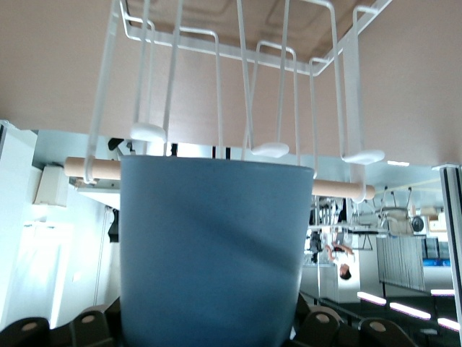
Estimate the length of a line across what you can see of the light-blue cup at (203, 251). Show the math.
Real size ≈ 6.7 cm
Opposite edges: (120, 250), (303, 254)
Size in pixels = √((303 − 120)² + (254 − 250)²) = 183 px
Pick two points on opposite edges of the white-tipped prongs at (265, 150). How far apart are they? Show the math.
Real size ≈ 2.5 cm
Opposite edges: (251, 150), (289, 150)
Size in pixels = 289 − 251 = 38 px
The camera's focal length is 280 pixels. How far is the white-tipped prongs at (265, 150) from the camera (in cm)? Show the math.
Depth = focal length × real size ÷ size in pixels = 280 × 2.5 ÷ 38 = 18.4 cm
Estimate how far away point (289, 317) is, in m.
0.105
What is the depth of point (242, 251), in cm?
8.9
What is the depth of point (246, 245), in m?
0.090
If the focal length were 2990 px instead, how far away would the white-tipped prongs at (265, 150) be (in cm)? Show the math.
Depth = focal length × real size ÷ size in pixels = 2990 × 2.5 ÷ 38 = 196.7 cm
